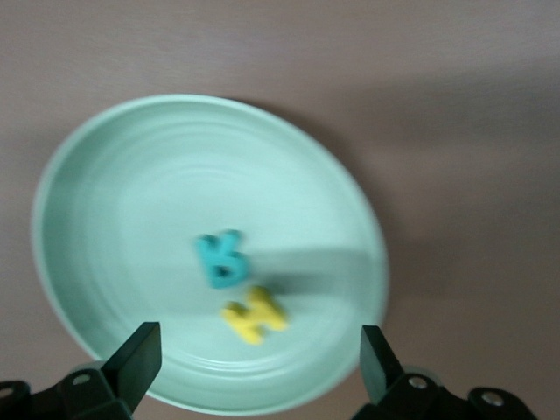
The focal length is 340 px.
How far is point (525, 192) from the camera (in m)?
0.178
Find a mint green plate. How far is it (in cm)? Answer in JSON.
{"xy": [88, 175], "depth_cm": 19.4}
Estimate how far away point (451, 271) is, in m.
0.197
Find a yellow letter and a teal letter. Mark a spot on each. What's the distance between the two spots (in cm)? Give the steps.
Yellow letter: at (254, 315), depth ≈ 21.1 cm
Teal letter: at (222, 259), depth ≈ 20.0 cm
Offset in the image plane ≈ 4.0 cm
Depth offset = 21.1 − 20.0 = 1.1 cm
Distance = √(offset in the image plane² + depth offset²) = √(4.0² + 1.1²) = 4.1 cm
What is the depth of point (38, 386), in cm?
27.6
